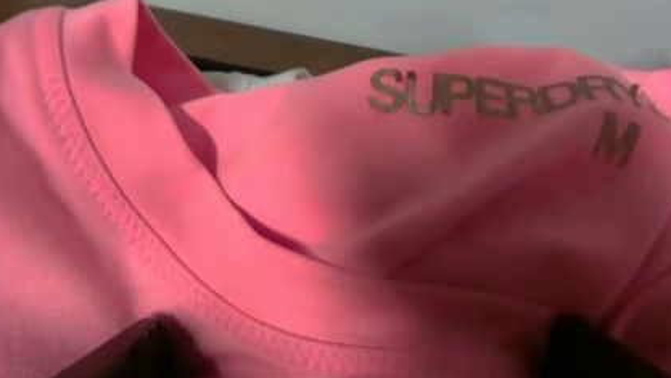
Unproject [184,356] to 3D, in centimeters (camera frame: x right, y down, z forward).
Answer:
(-2.7, 3.0, 9.5)

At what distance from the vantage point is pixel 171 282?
9.6 centimetres

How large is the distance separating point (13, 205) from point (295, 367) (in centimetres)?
6.3

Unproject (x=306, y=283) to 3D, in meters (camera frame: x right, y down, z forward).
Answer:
(-0.005, 0.016, 0.090)

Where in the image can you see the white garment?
(288, 73)

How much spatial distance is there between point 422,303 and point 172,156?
54 mm

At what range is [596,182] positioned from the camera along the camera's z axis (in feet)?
0.30

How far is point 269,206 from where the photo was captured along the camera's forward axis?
3.69 inches

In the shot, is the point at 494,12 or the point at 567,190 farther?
the point at 494,12

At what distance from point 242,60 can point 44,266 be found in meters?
0.20

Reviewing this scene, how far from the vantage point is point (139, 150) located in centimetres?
10.2

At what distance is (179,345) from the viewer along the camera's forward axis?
9.5 centimetres

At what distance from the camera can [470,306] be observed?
0.294 feet

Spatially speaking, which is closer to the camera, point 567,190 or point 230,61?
point 567,190

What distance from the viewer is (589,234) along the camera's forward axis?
0.303 ft

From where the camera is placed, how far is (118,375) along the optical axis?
0.08m

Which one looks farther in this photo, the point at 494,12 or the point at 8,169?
the point at 494,12
